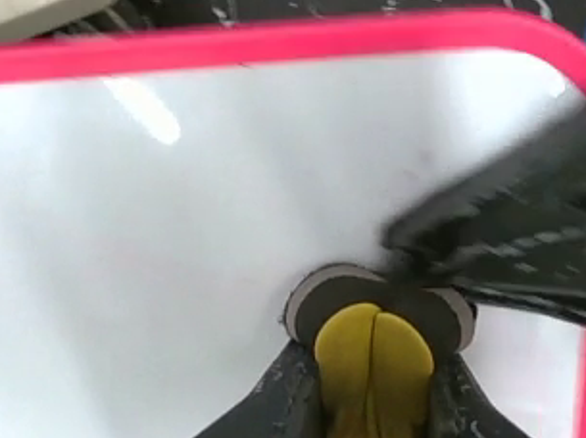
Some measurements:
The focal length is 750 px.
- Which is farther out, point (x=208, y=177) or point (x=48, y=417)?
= point (x=48, y=417)
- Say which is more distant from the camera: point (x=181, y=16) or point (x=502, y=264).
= point (x=181, y=16)
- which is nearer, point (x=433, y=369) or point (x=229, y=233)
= point (x=433, y=369)
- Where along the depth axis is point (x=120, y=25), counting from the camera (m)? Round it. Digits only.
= 0.32
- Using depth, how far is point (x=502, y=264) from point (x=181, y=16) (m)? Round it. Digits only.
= 0.24
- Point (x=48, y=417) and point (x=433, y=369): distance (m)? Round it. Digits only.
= 0.09
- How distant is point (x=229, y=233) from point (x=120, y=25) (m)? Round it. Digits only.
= 0.20
